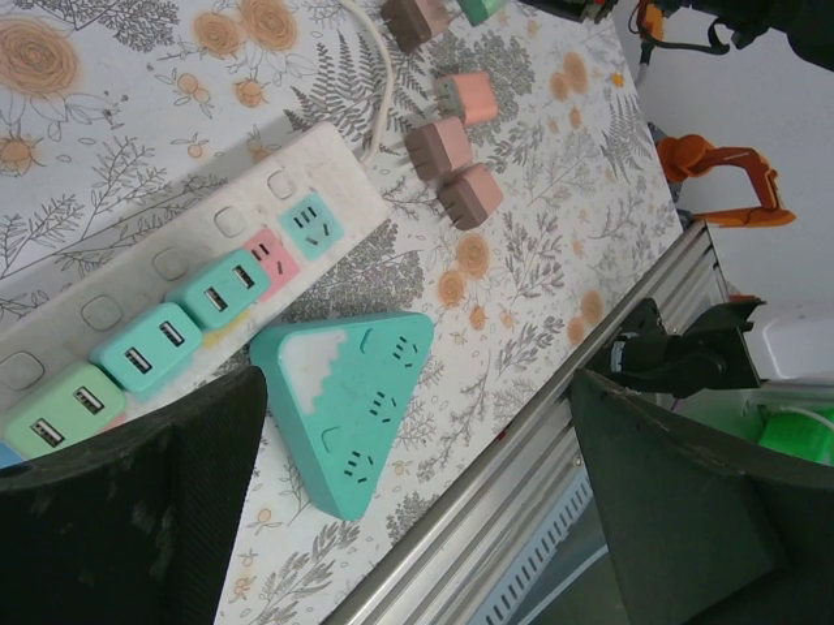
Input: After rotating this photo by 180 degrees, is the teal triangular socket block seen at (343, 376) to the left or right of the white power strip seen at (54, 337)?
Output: left
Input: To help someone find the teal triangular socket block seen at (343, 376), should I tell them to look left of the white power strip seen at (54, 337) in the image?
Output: no
